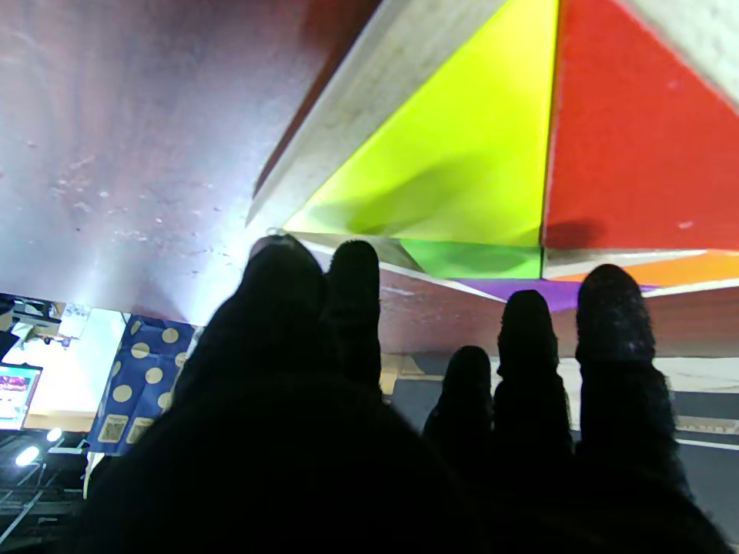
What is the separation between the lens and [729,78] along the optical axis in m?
0.06

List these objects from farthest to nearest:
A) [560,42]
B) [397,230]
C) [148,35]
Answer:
[397,230], [148,35], [560,42]

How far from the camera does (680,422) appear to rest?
1.380 ft

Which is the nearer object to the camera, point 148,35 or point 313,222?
point 148,35

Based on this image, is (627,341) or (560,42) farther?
(627,341)

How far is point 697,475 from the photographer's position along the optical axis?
1.303 ft

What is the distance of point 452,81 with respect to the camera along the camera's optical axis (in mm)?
73

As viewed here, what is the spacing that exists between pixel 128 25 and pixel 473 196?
0.268ft

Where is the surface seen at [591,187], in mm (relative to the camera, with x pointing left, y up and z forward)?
(-54, 22, 96)

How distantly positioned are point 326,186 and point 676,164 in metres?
0.09

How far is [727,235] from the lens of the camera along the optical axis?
0.349 feet

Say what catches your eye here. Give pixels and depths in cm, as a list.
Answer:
- wooden tangram tray (325, 147): 10.0 cm

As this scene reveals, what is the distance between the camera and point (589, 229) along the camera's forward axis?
11.6 centimetres

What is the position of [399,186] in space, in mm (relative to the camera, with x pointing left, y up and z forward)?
(-8, 24, 111)

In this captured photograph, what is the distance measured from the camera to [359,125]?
9.0 centimetres

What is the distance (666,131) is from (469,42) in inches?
1.73

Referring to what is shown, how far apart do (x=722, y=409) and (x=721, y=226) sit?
1.370 feet

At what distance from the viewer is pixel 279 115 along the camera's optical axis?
9.9 centimetres
